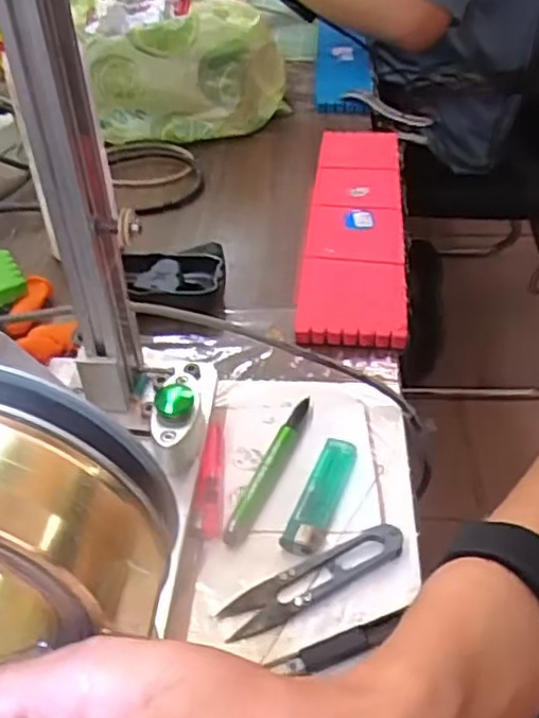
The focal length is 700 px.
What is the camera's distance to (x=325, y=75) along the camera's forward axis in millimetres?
876

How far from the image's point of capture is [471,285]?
5.421 ft

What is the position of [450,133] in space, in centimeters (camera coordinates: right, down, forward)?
(27.0, -33.7, 103.4)

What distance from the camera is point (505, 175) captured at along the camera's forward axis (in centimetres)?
105.9

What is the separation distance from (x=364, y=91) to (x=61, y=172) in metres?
0.583

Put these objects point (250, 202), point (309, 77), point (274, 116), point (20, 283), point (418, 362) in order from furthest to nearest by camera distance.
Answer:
point (418, 362) → point (309, 77) → point (274, 116) → point (250, 202) → point (20, 283)

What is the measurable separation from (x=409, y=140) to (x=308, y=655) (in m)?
0.643

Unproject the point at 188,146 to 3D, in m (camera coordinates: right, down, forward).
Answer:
(-0.090, -0.235, 0.761)

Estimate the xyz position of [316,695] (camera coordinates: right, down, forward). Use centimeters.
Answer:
(1.2, 8.6, 18.1)

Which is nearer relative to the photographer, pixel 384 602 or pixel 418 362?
pixel 384 602

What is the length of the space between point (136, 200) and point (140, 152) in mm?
80

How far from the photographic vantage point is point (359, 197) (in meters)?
0.648

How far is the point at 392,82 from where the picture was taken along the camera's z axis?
1050 mm

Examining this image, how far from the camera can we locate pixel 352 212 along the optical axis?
629mm

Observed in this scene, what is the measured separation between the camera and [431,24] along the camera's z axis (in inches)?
32.59

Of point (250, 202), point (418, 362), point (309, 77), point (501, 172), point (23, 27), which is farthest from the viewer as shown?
point (418, 362)

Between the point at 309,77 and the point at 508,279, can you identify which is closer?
the point at 309,77

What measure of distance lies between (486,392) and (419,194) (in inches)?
18.27

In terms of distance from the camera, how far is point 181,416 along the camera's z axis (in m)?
0.397

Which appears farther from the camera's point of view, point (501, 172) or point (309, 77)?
point (501, 172)

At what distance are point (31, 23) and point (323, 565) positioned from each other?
0.294 meters

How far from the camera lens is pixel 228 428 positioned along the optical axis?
0.453 m

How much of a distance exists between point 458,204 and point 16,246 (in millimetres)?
714
